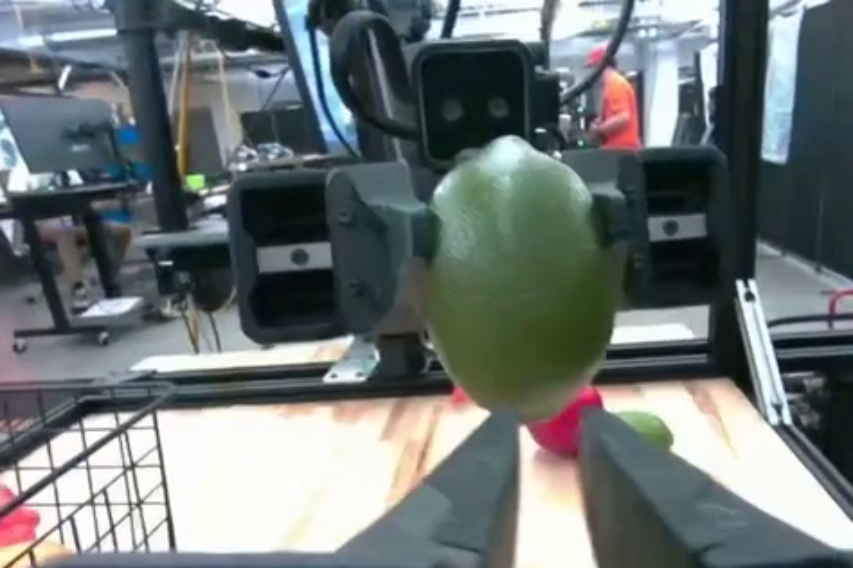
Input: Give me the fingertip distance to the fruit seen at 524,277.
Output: 1.6 in
